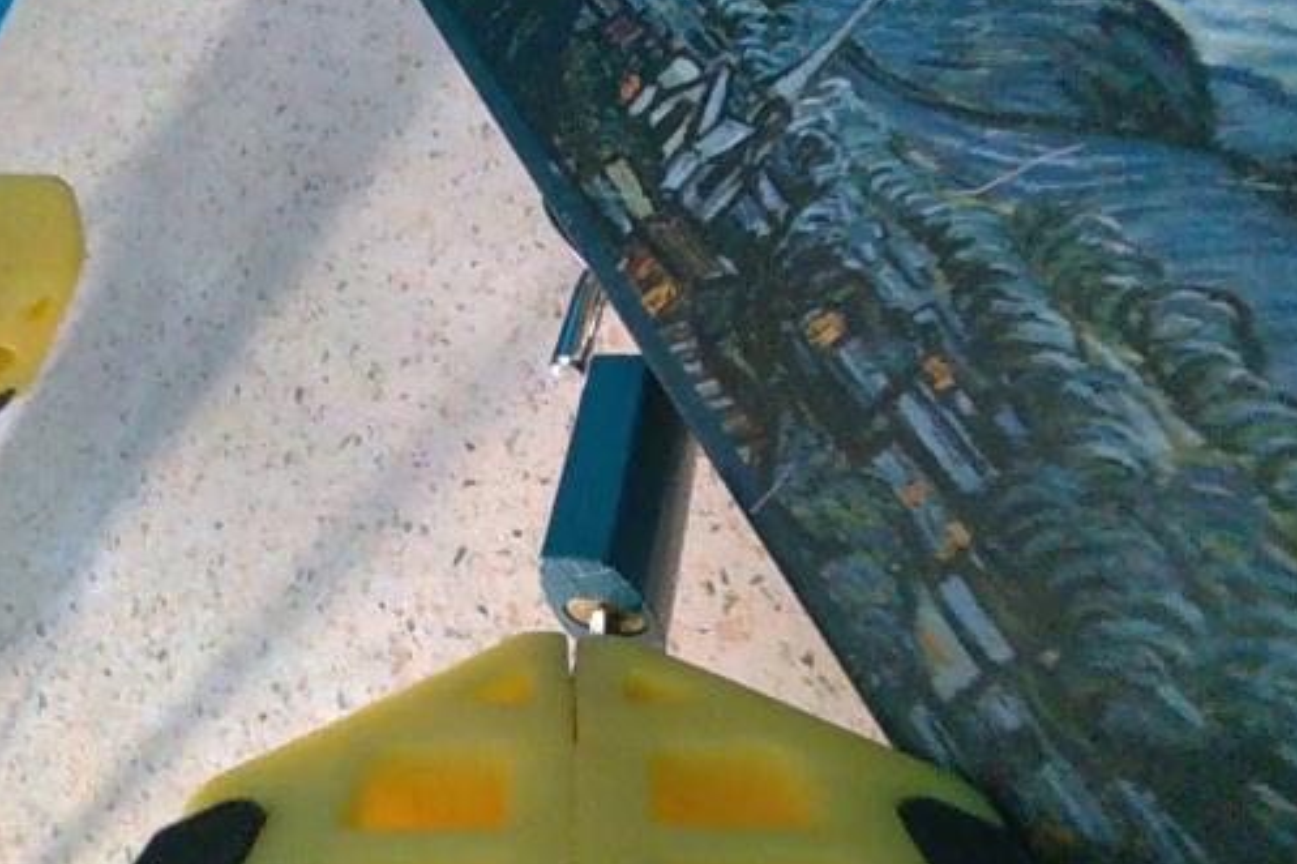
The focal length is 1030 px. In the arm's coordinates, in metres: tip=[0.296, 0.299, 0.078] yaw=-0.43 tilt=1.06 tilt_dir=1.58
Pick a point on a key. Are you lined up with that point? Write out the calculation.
Key: at (596, 604)
Where the gripper would land if lowered straight down: (577, 690)
Offset right in the image: about -0.001 m
Offset up in the image: about 0.009 m
Image right, in the arm's axes = (cos(yaw), sin(yaw)) = (cos(-0.43), sin(-0.43)) = (0.909, -0.417)
Image up, in the arm's axes = (-sin(yaw), cos(yaw)) = (0.417, 0.909)
Move = offset right * image right + offset up * image up = -0.001 * (0.909, -0.417) + 0.009 * (0.417, 0.909) = (0.003, 0.009) m
Goal = tip + move = (0.296, 0.299) + (0.003, 0.009) = (0.299, 0.308) m
Length of the move = sqrt(0.003^2 + 0.009^2) = 0.009 m
Lined up (within 0.02 m)? 0.009 < 0.02, so yes
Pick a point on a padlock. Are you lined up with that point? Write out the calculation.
Padlock: at (609, 481)
Where the gripper would land if lowered straight down: (577, 690)
Offset right in the image: about 0.003 m
Offset up in the image: about 0.019 m
Image right, in the arm's axes = (cos(yaw), sin(yaw)) = (cos(-0.43), sin(-0.43)) = (0.909, -0.417)
Image up, in the arm's axes = (-sin(yaw), cos(yaw)) = (0.417, 0.909)
Move = offset right * image right + offset up * image up = 0.003 * (0.909, -0.417) + 0.019 * (0.417, 0.909) = (0.011, 0.016) m
Goal = tip + move = (0.296, 0.299) + (0.011, 0.016) = (0.307, 0.315) m
Length of the move = sqrt(0.011^2 + 0.016^2) = 0.019 m
Lined up (within 0.02 m)? 0.019 < 0.02, so yes
